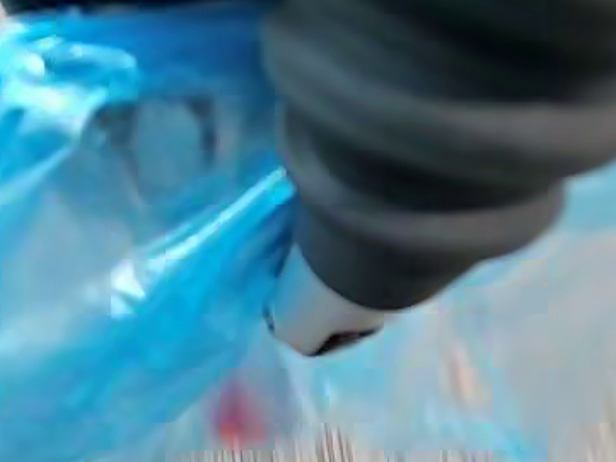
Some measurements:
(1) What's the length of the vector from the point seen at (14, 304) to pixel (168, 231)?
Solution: 3.2 cm
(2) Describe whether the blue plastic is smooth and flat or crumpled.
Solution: The blue plastic is crumpled and creased.
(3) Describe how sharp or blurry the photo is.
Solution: Quite blurry
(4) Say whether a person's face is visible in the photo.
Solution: No
